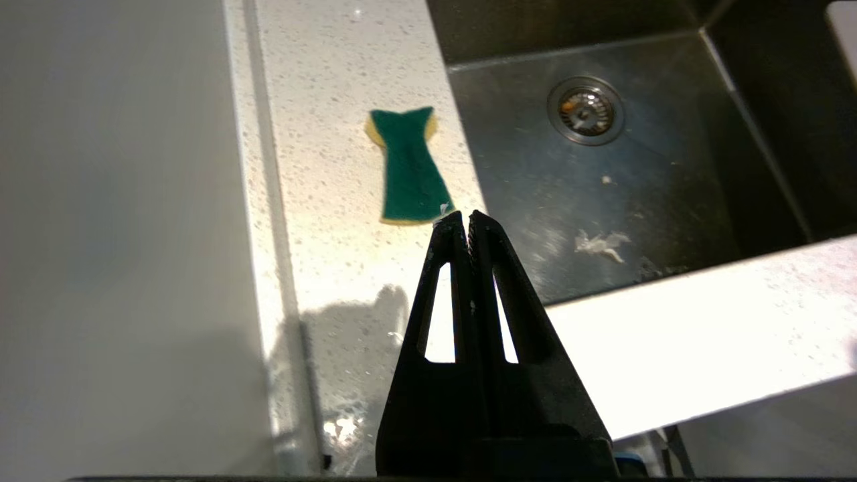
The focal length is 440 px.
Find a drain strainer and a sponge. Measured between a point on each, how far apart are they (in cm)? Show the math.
Drain strainer: at (584, 106), depth ≈ 62.7 cm
Sponge: at (418, 201), depth ≈ 29.5 cm
Offset in the image plane ≈ 29.0 cm
Depth offset = 62.7 − 29.5 = 33.2 cm
Straight-line distance = √(offset in the image plane² + depth offset²) = √(29.0² + 33.2²) = 44.1 cm
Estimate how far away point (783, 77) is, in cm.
59.6
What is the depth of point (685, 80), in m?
0.65
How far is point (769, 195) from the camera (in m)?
0.60
